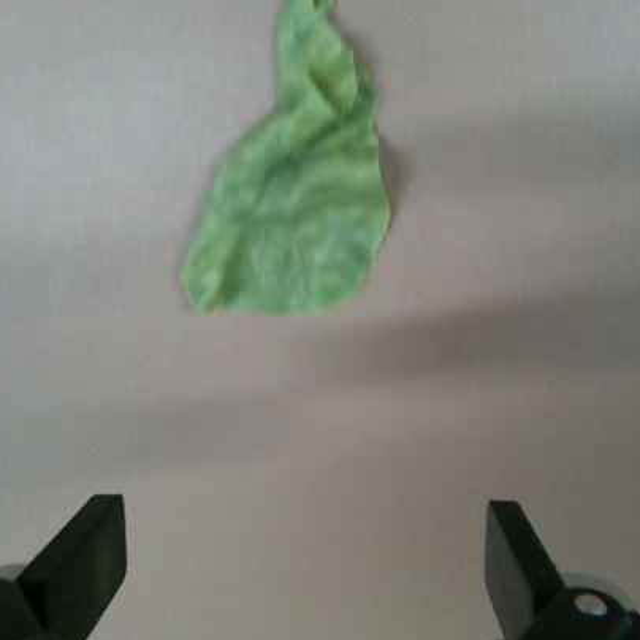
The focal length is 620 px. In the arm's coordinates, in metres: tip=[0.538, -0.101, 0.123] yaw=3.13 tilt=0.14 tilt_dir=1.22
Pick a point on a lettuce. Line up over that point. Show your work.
Lettuce: at (295, 197)
Going straight down, the gripper lands at: (337, 367)
Offset right in the image ≈ -0.016 m
Offset up in the image ≈ 0.081 m
Image right, in the arm's axes = (cos(yaw), sin(yaw)) = (cos(3.13), sin(3.13)) = (-1.000, 0.012)
Image up, in the arm's axes = (-sin(yaw), cos(yaw)) = (-0.012, -1.000)
Move = offset right × image right + offset up × image up = -0.016 × (-1.000, 0.012) + 0.081 × (-0.012, -1.000) = (0.015, -0.081) m
Goal = tip + move = (0.538, -0.101) + (0.015, -0.081) = (0.553, -0.182) m
Length of the move = √(0.015² + (-0.081)²) = 0.082 m
Lined up before moving (within 0.02 m)? 0.082 ≥ 0.02, so no
